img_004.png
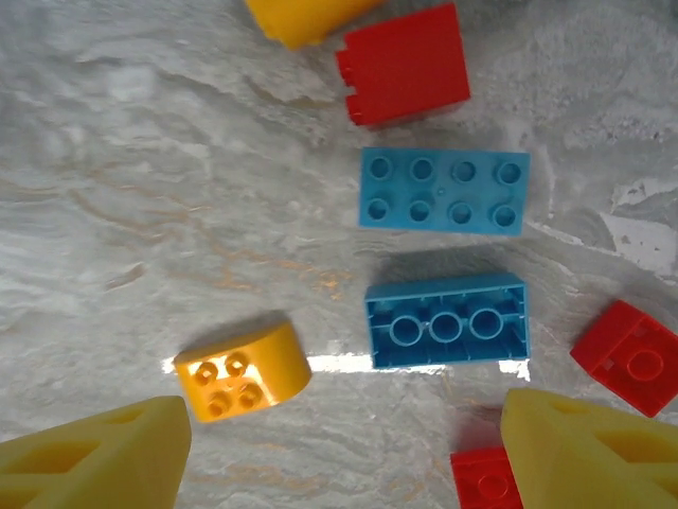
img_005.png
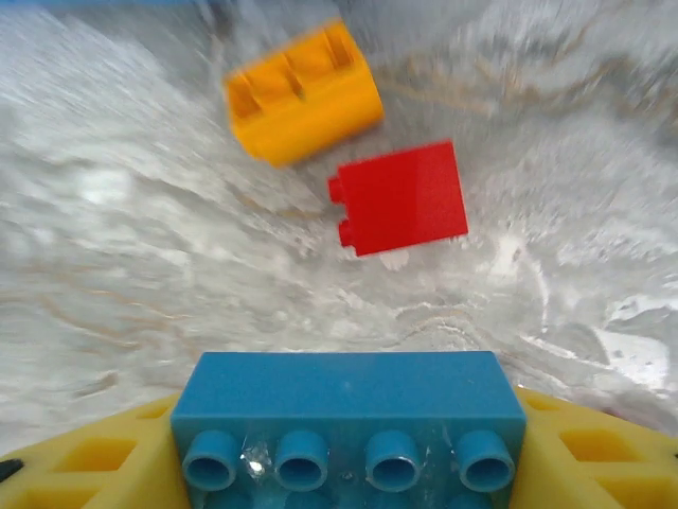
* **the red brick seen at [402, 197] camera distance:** 136 millimeters
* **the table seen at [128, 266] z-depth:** 180 millimeters
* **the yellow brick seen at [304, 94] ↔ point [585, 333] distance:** 146 millimeters
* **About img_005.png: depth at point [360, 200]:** 137 millimeters
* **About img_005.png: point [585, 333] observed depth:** 170 millimeters
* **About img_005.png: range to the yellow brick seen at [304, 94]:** 131 millimeters
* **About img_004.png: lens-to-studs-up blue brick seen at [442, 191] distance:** 159 millimeters
